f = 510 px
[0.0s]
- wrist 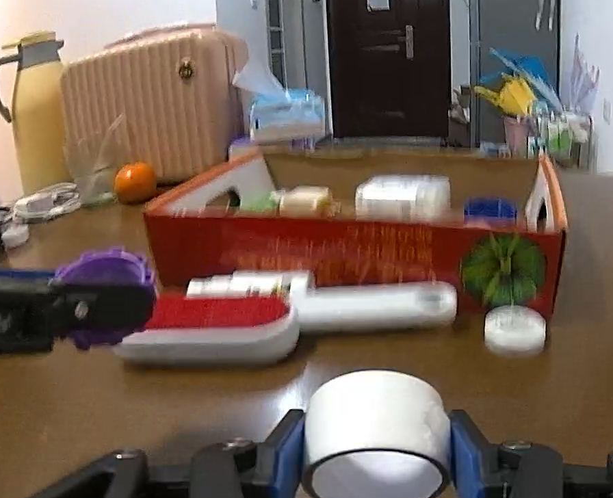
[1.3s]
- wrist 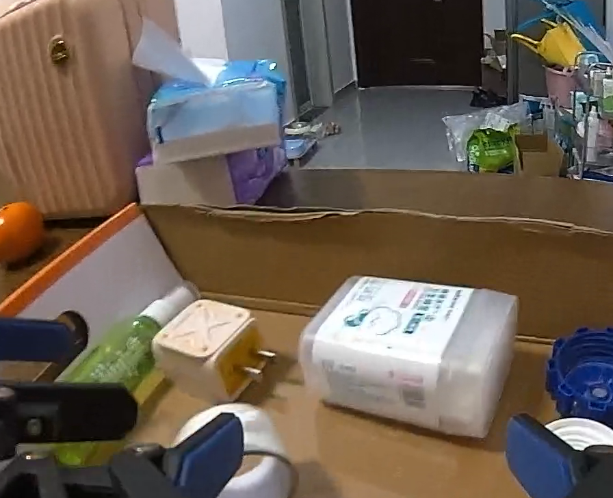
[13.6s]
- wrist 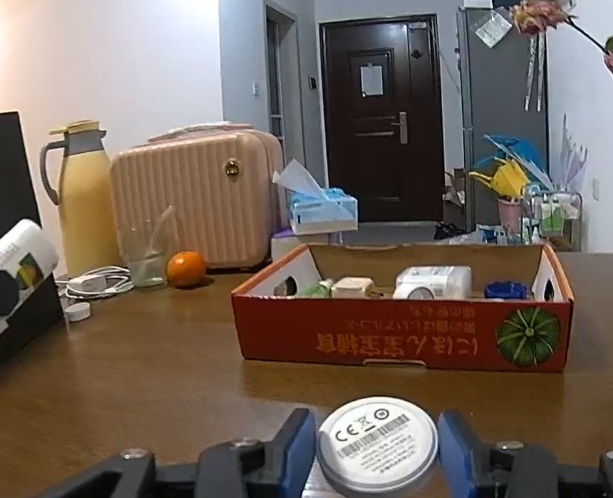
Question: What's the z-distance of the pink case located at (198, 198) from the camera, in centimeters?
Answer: Somewhere near 84.1 centimetres.

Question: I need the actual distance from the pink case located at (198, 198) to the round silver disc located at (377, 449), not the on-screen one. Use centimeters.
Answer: They're about 74.7 centimetres apart.

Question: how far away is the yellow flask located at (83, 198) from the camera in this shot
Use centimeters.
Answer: I'd say 91.7 centimetres.

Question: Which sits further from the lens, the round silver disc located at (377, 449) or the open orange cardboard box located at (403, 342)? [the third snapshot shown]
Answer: The open orange cardboard box is deeper.

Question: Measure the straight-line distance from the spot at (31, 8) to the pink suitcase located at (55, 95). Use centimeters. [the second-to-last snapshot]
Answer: Straight line: 9.1 centimetres.

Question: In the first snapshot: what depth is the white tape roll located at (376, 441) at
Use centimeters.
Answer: Approximately 10.6 centimetres.

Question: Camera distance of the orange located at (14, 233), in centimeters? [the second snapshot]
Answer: Somewhere near 42.5 centimetres.

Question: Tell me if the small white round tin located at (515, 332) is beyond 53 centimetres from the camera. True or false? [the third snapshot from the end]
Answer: false

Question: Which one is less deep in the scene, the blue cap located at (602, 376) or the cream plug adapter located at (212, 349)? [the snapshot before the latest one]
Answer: The blue cap is nearer.

